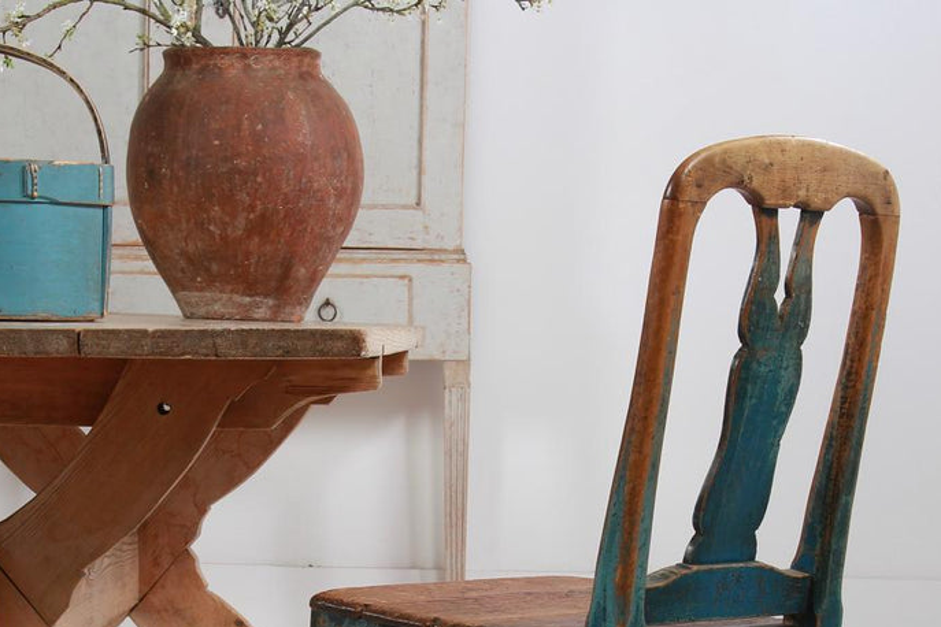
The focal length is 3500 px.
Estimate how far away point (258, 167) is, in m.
4.295
